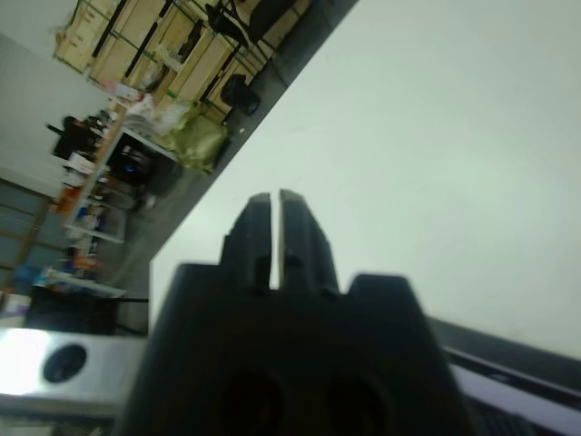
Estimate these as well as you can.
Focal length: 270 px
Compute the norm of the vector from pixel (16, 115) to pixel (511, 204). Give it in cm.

~438.9 cm

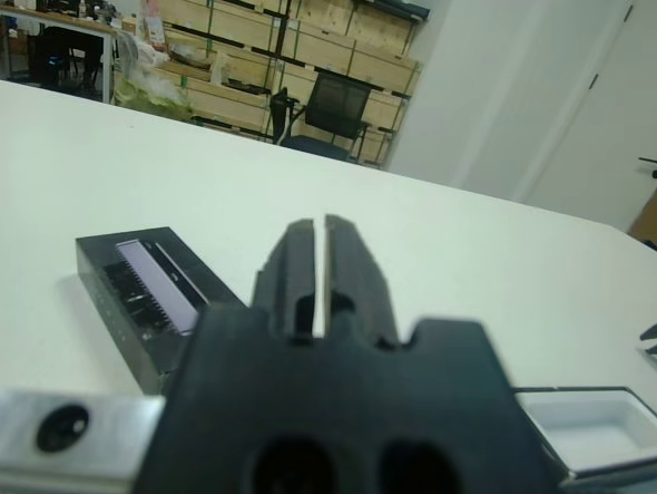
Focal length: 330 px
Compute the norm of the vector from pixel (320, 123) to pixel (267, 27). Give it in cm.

~84.3 cm

